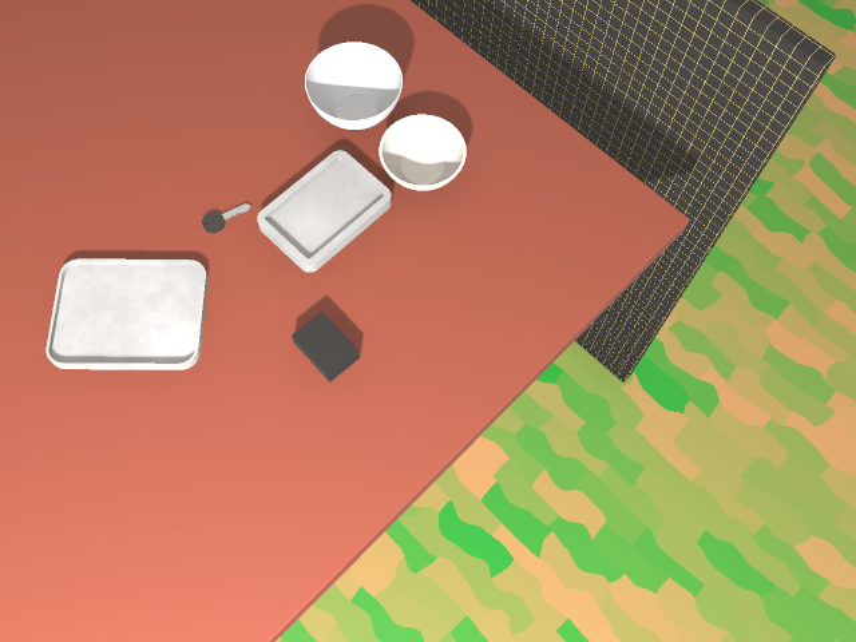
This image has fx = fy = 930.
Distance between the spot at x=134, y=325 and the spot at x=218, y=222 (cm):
13.8
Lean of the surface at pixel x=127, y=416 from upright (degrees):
90
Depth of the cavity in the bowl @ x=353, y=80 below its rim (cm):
5.2
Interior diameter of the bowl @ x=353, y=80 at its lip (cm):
10.1
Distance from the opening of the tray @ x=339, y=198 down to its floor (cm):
0.8
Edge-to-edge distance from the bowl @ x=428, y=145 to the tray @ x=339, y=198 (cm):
1.1
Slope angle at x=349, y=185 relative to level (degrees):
0
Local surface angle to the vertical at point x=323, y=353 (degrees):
90
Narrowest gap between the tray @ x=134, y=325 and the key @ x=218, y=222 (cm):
3.9
